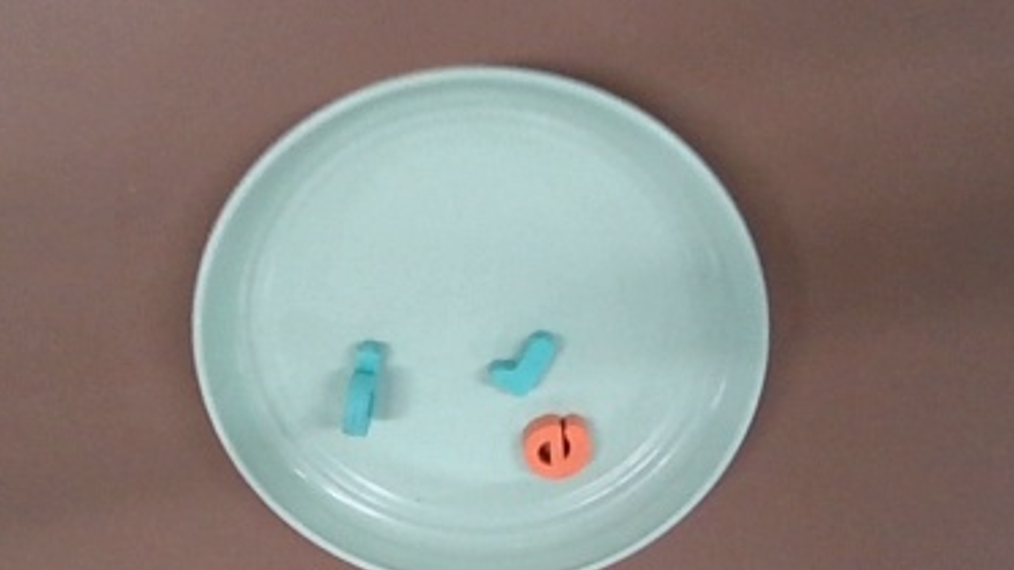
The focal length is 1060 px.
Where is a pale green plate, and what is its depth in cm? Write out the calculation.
Pixel: (451, 211)
Edge pixels: (194, 330), (767, 330)
Size in the image = 767 - 194 = 573 px
Physical size ≈ 19.7 cm
Distance from the camera = focal length · physical size / size in the image = 1060 · 19.7 / 573 = 36.4 cm
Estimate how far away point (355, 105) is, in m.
0.33
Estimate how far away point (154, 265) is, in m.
0.38
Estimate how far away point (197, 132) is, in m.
0.36
